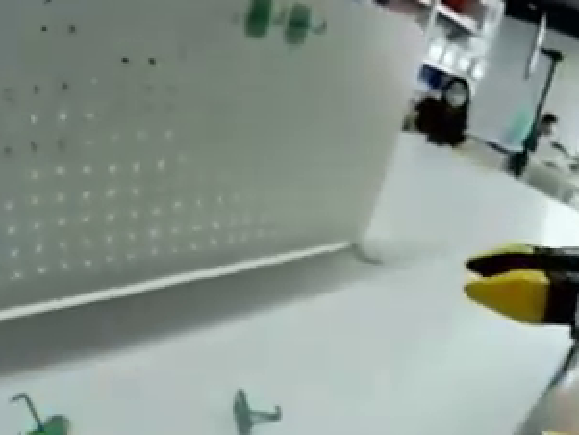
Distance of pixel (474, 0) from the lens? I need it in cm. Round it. 411
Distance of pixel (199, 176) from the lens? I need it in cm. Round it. 43
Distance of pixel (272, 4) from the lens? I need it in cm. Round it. 38
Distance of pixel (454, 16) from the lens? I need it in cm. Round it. 367
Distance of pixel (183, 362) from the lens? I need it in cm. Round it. 37
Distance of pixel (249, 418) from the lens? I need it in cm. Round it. 31
